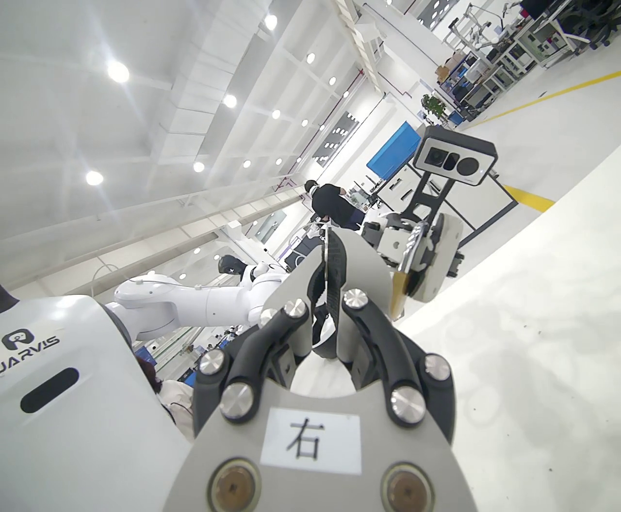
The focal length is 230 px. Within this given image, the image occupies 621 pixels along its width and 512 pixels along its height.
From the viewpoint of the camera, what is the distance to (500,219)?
6.000 ft

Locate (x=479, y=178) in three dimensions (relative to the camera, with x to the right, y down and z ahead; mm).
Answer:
(157, -57, 212)

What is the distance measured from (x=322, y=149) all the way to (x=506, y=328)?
6698 mm

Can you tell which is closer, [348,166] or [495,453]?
[495,453]

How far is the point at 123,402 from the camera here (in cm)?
32.5

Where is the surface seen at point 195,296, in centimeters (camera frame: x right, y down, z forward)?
(-29.5, 14.3, 57.1)

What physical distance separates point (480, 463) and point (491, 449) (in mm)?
19

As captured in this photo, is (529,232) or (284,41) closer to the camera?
(529,232)

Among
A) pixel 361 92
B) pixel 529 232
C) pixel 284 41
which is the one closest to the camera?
pixel 529 232

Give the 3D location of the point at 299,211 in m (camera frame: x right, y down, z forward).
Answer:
(-0.338, -0.759, 6.237)

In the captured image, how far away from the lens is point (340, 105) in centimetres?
611.2

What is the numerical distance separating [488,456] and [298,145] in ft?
22.89

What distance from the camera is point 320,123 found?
632.5 cm

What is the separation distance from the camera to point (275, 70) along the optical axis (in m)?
4.00

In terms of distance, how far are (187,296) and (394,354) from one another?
0.61 m

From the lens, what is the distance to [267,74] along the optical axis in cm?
395.5

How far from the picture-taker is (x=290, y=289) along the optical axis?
10.1 centimetres

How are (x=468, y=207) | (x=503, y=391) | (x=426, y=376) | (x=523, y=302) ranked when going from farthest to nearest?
(x=468, y=207) > (x=523, y=302) > (x=503, y=391) > (x=426, y=376)

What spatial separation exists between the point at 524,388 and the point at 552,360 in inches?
1.75

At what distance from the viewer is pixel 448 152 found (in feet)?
0.69

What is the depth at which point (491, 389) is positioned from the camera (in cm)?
27.1

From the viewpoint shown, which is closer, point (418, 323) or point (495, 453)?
point (495, 453)

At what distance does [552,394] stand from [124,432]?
0.55 metres
